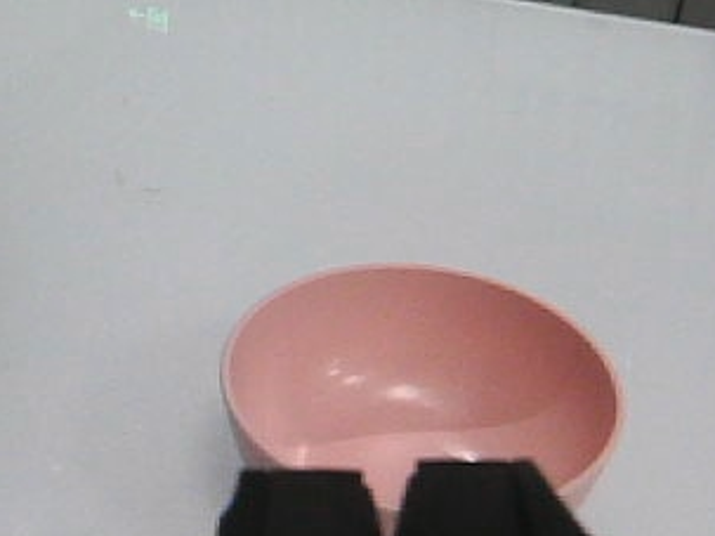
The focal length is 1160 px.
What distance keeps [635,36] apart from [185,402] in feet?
1.718

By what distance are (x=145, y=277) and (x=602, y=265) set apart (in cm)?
22.0

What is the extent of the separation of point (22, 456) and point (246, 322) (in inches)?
3.79

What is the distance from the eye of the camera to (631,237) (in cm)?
59.5

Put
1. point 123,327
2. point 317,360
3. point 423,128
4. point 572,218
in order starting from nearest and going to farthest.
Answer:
point 317,360
point 123,327
point 572,218
point 423,128

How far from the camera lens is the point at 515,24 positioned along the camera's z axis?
0.843 meters

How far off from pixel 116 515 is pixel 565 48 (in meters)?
0.529

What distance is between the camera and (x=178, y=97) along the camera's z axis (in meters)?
0.691

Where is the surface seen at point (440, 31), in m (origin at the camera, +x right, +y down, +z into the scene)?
(0.059, -0.168, 0.822)

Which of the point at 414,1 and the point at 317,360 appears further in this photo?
the point at 414,1

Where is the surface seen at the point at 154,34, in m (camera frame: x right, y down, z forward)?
(-0.136, -0.156, 0.774)

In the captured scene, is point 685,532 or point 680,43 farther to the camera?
point 680,43

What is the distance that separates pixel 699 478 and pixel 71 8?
54.8cm

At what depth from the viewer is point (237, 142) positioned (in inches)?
25.56

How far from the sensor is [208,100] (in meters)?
0.691

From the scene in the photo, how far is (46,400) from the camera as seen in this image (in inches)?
17.67

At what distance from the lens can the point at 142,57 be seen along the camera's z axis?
0.738 metres

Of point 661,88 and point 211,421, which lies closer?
point 211,421

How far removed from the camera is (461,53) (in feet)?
2.592

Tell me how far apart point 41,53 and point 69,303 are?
28.4 cm

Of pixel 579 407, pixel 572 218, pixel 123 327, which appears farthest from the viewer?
pixel 572 218

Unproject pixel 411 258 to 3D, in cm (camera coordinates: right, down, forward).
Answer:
(2.6, -0.5, 56.0)

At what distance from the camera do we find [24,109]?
0.662 meters
